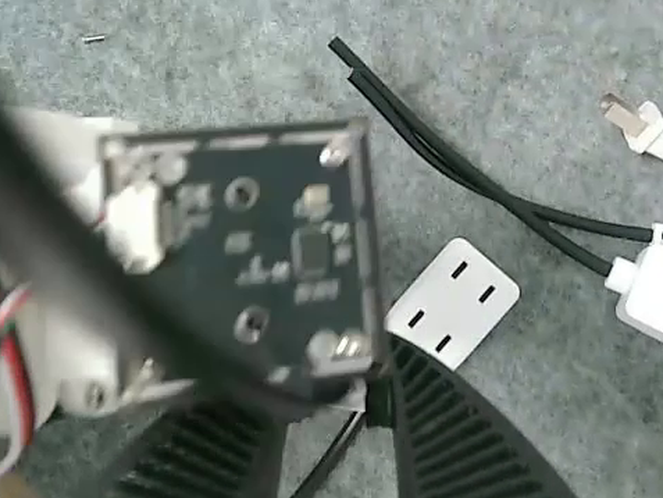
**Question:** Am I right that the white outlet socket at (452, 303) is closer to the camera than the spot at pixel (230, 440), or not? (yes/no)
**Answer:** No.

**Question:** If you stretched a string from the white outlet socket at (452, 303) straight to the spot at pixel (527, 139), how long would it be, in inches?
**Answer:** I'd say 2.7 in.

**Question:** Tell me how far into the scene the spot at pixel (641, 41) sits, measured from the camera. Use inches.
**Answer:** That's 9.2 in.

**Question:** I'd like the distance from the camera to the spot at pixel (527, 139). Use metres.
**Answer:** About 0.233 m from the camera.

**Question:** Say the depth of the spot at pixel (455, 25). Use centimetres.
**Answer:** Estimated at 24.1 cm.

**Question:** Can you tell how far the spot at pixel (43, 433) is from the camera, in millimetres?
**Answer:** It's about 236 mm away.

